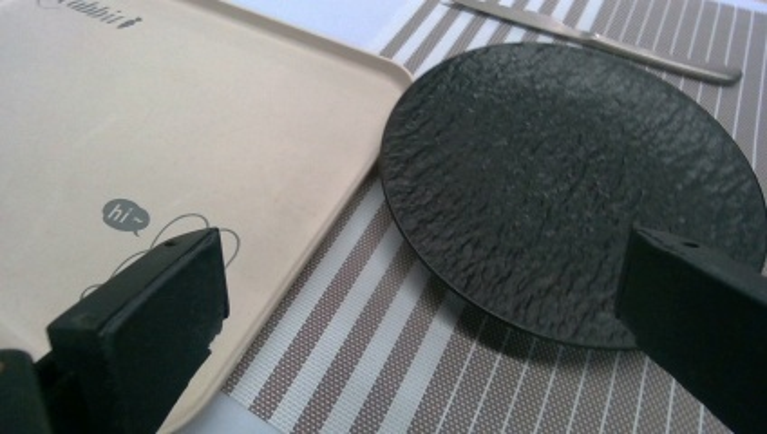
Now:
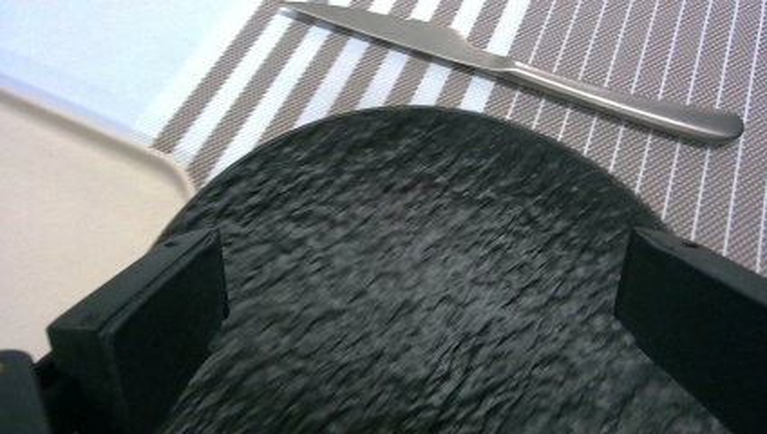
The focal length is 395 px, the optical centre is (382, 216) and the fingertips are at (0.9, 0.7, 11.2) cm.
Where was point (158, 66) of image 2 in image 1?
[368, 24]
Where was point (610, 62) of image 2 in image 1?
[656, 37]
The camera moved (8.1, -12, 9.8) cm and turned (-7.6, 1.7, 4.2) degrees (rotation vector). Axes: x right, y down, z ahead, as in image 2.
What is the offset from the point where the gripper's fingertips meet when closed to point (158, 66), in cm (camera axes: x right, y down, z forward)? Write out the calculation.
Same point in image 1: (368, 24)
Lens distortion: small
Without the rotation = (368, 24) rotated by (7.6, -1.7, -4.2) degrees = (337, -44)
Disparity in x = 337 - 158 = 179 px
Pixels from centre = 337 - 382 = -45 px
Depth = (focal length * move right - pixels from centre * move ahead) / disparity = (395 * 8.1 - (-45) * 9.8) / 179 = (3199.5 - (-441)) / 179 = 3640.5 / 179 = 20.3 cm
Right of the camera ≈ -11.7 cm
Down from the camera ≈ -7.8 cm
From the fingertips = (right, down, depth) - fingertips = (-11.7, -7.8, 20.3) - (0.9, 0.7, 11.2) = (-12.6, -8.5, 9.1) cm
Would closing now pinch that exact spot? no
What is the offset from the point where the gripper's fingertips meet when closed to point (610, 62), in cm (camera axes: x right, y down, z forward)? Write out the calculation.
Same point in image 1: (656, 37)
Lens distortion: small
Without the rotation = (656, 37) rotated by (7.6, -1.7, -4.2) degrees = (643, -47)
Disparity in y = -47 - 62 = -109 px
Pixels from centre = -47 - 216 = -263 px
Depth = (focal length * move down - pixels from centre * move ahead) / disparity = (395 * (-12) - (-263) * 9.8) / (-109) = (-4740 - (-2577.4)) / (-109) = -2162.6 / (-109) = 19.8 cm
Right of the camera = (x - centre x) * depth / focal length = (610 - 382) * 19.8 / 395 = 11.4 cm
Down from the camera = (y - centre y) * depth / focal length = (62 - 216) * 19.8 / 395 = -7.7 cm
From the fingertips = (right, down, depth) - fingertips = (11.4, -7.7, 19.8) - (0.9, 0.7, 11.2) = (10.5, -8.4, 8.6) cm
Would closing now pinch that exact spot? no
